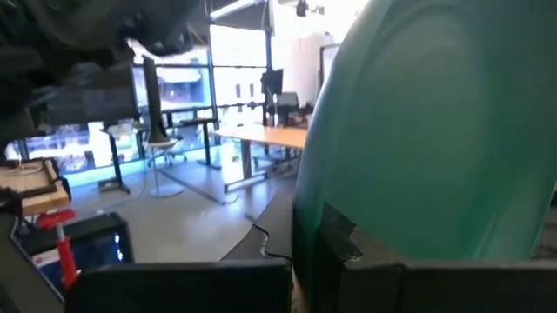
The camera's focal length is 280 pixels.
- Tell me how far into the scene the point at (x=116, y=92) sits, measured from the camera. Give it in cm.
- About 372.7 cm.
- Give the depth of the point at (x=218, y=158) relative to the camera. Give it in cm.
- About 470.7 cm.
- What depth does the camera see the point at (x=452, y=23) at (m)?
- About 0.130 m.
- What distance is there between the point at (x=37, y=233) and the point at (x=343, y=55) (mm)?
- About 1860 mm.
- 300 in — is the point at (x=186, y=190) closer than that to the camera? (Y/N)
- Y.
